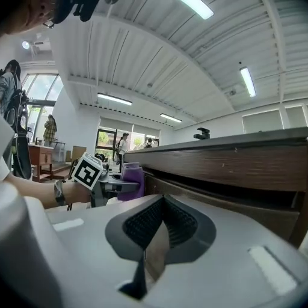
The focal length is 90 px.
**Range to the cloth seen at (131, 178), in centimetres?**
27.6 cm

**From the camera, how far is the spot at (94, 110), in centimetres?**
375.9 cm

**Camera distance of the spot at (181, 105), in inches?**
128.9 in

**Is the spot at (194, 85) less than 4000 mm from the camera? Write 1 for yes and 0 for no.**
1

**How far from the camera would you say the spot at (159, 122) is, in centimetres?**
516.8 cm

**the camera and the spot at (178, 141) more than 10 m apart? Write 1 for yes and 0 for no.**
0

